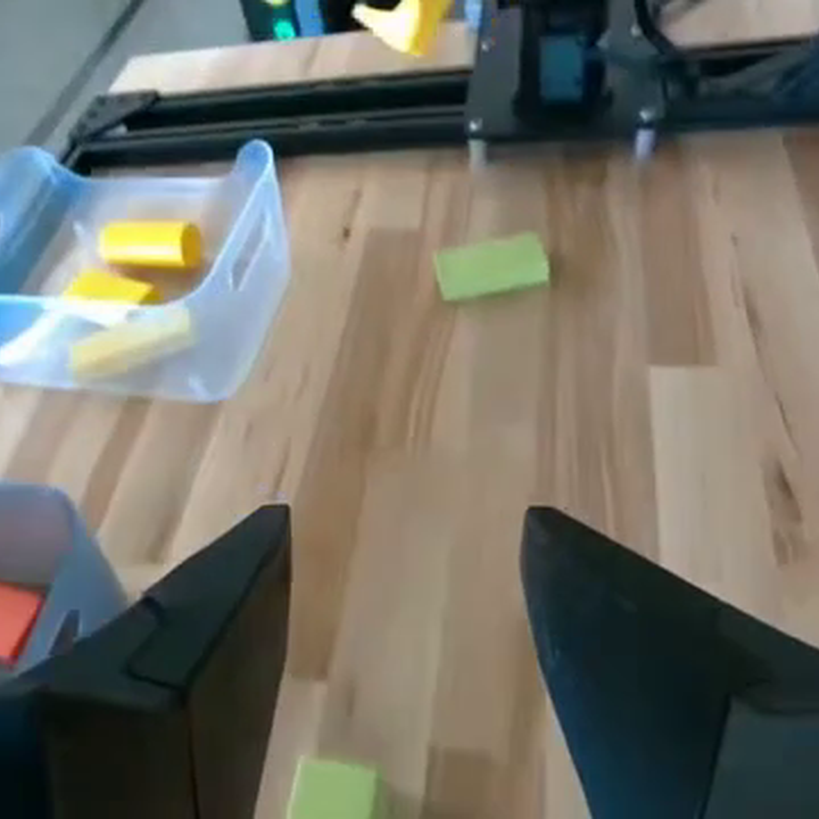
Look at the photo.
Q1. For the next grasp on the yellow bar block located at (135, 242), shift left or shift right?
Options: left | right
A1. left

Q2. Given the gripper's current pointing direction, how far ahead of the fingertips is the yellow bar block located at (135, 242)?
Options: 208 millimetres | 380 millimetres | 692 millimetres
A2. 380 millimetres

